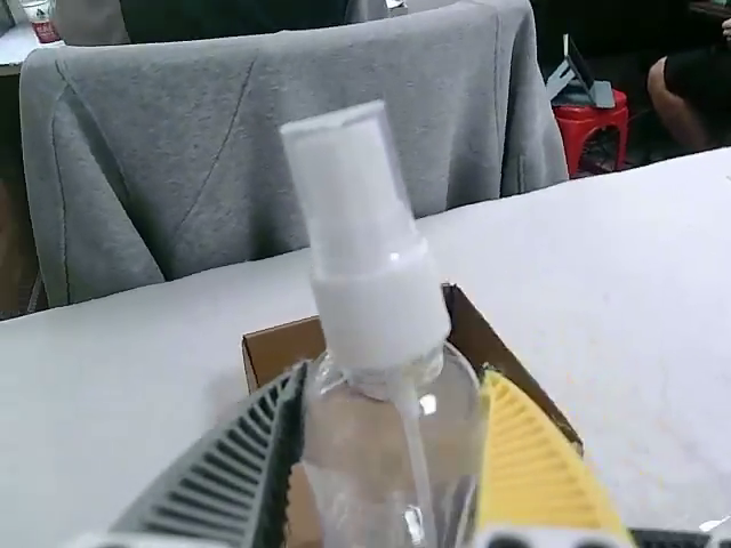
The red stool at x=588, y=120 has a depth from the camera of 147.9 cm.
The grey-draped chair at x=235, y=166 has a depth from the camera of 50.4 cm.
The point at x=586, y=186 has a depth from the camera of 55.8 cm.
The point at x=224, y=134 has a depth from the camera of 48.5 cm.
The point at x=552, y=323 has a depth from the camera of 41.4 cm.
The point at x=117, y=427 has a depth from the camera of 35.9 cm.
